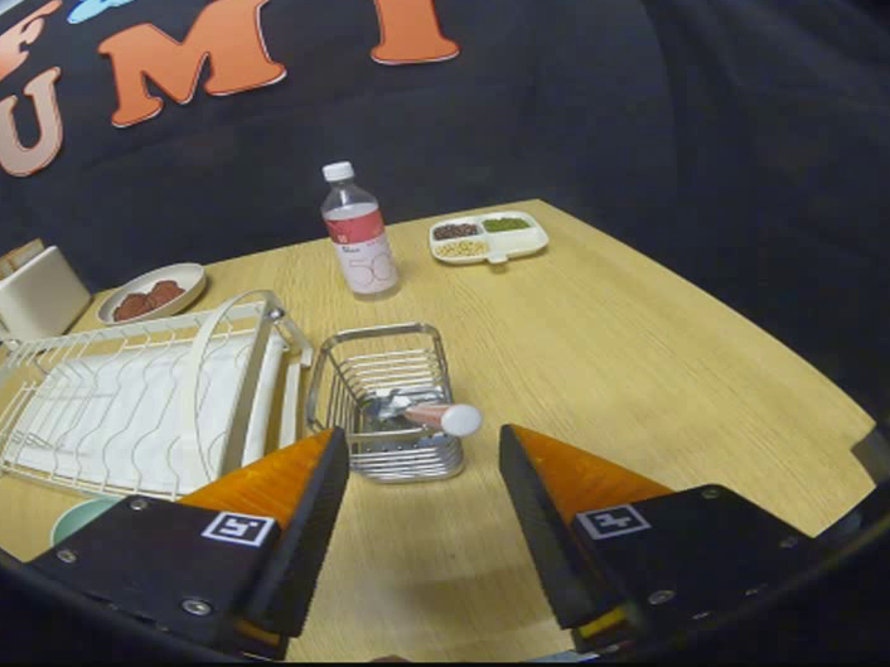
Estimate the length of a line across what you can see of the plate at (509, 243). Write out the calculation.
Real size ≈ 16.0 cm
Opposite edges: (431, 248), (543, 229)
Apparent size = sqrt((543 - 431)^2 + (248 - 229)^2) = 114 px
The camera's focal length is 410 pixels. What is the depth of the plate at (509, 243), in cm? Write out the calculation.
Distance = focal length * real size / apparent size = 410 * 16.0 / 114 = 57.5 cm
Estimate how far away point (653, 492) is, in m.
0.081
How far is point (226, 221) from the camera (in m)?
0.707
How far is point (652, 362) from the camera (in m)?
0.294
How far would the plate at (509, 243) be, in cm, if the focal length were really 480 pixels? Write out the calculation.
Distance = focal length * real size / apparent size = 480 * 16.0 / 114 = 67.4 cm
